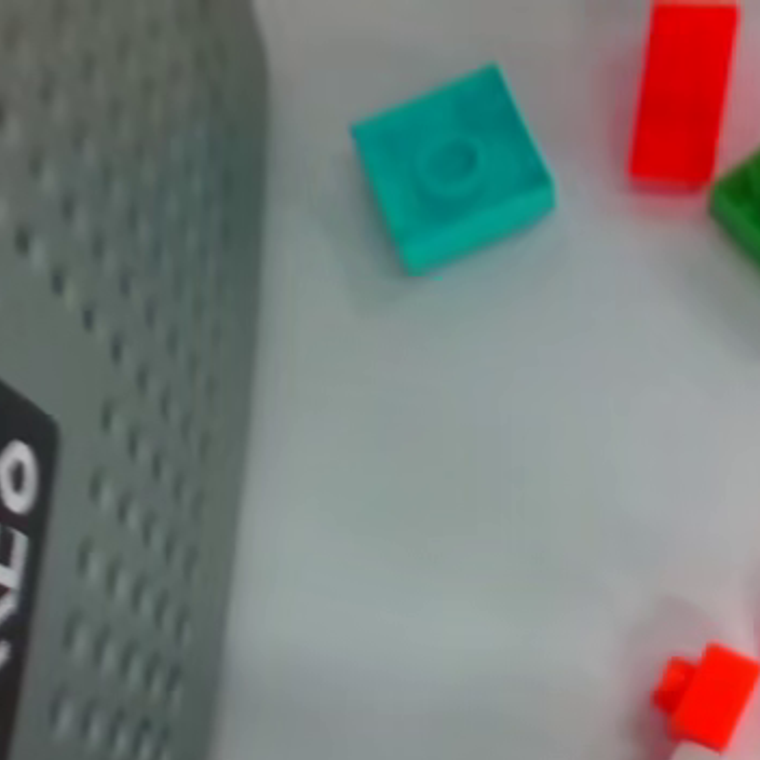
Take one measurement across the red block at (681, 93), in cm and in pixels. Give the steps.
True span: about 1.6 cm
Edges: (639, 87), (727, 100)
Span in pixels = sqrt((727 - 639)^2 + (100 - 87)^2) = 89 px
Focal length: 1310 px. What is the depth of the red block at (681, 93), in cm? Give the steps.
Depth = focal length * true span / span in pixels = 1310 * 1.6 / 89 = 23.6 cm
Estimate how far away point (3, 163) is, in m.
0.149
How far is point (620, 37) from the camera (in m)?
0.268
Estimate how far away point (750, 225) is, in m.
0.242
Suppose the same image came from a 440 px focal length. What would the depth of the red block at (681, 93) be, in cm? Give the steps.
Depth = focal length * true span / span in pixels = 440 * 1.6 / 89 = 7.9 cm
